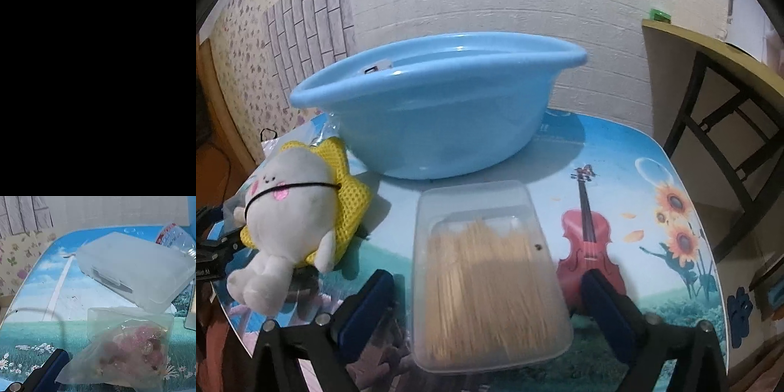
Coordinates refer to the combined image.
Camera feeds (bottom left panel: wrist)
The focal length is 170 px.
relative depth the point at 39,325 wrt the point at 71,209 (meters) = -0.477
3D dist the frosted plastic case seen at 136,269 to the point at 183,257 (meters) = 0.049
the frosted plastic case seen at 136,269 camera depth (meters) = 0.139
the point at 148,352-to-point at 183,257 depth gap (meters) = 0.045
